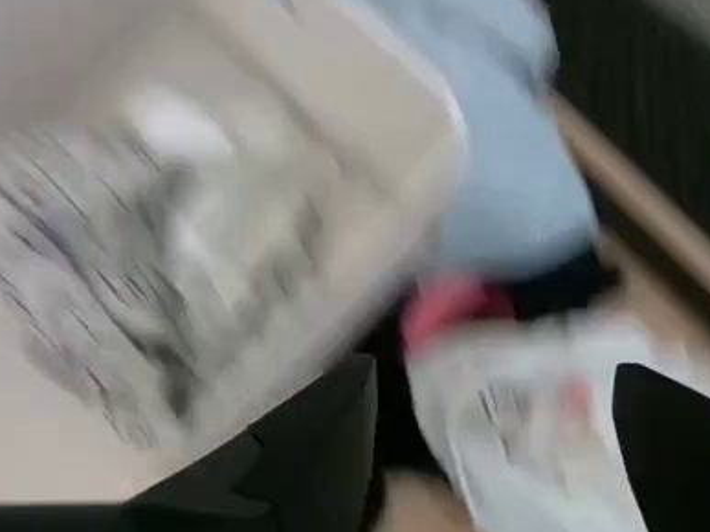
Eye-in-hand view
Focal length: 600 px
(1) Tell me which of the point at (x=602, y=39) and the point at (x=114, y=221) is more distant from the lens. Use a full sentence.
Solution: For the point at (x=602, y=39) versus the point at (x=114, y=221), the deeper object is the point at (x=602, y=39).
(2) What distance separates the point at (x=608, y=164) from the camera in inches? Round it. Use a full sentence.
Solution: In this image, the depth of the point at (x=608, y=164) is roughly 16 inches.
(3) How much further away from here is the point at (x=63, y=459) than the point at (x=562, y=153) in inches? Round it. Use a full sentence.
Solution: The range offset of the point at (x=63, y=459) beyond the point at (x=562, y=153) is 4 inches.
